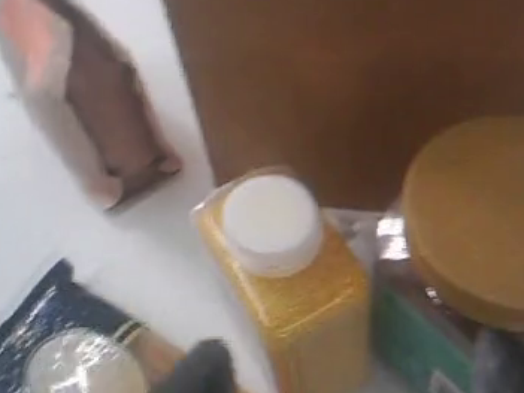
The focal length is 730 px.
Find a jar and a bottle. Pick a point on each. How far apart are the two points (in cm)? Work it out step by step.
Jar: pixel (509, 232), depth ≈ 29.2 cm
Bottle: pixel (290, 266), depth ≈ 30.1 cm
Offset in the image plane ≈ 8.9 cm
Depth offset = 30.1 − 29.2 = 0.9 cm
Straight-line distance = √(offset in the image plane² + depth offset²) = √(8.9² + 0.9²) = 8.9 cm
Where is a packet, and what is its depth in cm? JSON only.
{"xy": [81, 93], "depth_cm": 39.9}
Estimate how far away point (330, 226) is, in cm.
33.2
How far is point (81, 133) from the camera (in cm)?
42.7
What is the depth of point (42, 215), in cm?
48.6
